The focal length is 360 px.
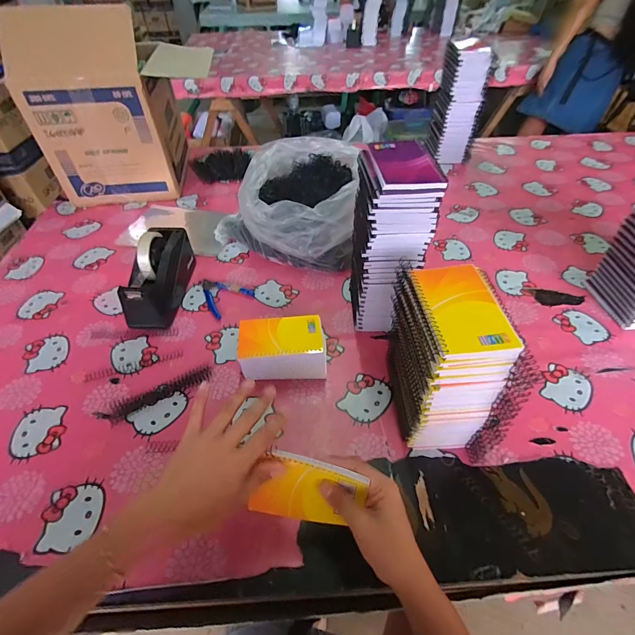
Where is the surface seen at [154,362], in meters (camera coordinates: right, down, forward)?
(-0.280, 0.077, 0.624)

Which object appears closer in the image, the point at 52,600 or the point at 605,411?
the point at 52,600

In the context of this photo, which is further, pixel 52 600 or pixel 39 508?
pixel 39 508

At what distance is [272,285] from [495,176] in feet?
2.610

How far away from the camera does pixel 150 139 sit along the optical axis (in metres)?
0.905

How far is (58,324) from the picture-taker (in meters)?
0.694

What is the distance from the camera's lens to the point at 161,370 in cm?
61.0

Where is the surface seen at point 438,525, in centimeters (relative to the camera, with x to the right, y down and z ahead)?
(14.9, 25.6, 44.8)

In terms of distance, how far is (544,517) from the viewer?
45.3cm

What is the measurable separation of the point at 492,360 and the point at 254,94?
7.137 ft

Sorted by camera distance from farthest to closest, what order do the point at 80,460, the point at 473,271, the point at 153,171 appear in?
the point at 153,171
the point at 80,460
the point at 473,271

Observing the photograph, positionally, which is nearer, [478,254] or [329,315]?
[329,315]

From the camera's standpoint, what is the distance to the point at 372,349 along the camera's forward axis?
2.078 ft

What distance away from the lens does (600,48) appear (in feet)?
5.998

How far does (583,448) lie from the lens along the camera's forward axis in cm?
50.9

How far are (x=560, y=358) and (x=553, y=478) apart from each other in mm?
221

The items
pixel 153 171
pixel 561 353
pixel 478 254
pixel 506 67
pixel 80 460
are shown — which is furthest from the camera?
pixel 506 67

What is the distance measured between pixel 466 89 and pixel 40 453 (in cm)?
124.6

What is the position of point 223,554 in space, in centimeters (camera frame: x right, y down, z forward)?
(-11.0, 27.7, 42.5)

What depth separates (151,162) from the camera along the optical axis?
94.8 cm

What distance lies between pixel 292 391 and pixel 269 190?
1.469ft

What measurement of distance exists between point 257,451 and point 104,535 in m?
0.154

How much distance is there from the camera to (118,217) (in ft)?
3.181
